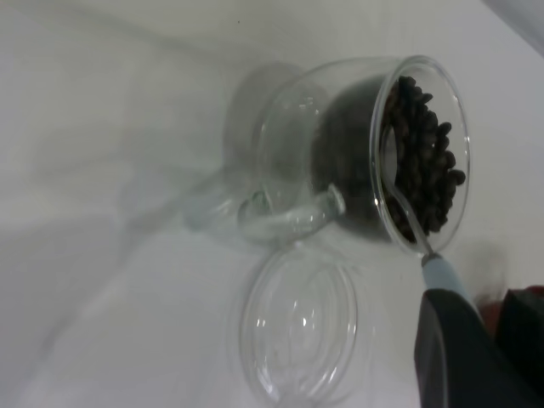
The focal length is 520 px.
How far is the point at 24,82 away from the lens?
0.188 metres

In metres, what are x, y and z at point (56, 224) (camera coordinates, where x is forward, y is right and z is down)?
(0.196, -0.083, 0.006)

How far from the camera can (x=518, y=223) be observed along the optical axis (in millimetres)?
535

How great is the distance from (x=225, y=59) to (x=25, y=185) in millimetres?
113

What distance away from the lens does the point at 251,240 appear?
0.875 feet

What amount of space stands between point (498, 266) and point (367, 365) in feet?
0.731

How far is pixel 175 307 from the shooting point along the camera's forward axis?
234mm

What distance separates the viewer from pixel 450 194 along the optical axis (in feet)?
0.830

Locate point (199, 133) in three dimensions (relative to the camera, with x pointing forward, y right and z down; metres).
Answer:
(0.243, -0.037, -0.036)

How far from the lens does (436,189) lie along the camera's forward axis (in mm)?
250

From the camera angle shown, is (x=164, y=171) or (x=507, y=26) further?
(x=507, y=26)

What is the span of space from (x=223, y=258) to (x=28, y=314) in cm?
9.2

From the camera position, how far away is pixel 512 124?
0.521 meters

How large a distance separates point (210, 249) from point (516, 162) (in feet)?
1.307

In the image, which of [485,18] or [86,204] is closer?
[86,204]

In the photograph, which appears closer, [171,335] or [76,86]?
[76,86]

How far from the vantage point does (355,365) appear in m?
0.333

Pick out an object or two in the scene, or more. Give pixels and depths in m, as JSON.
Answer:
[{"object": "coffee cup", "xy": [357, 153], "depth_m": 0.219}, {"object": "beans", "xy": [425, 161], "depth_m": 0.249}]
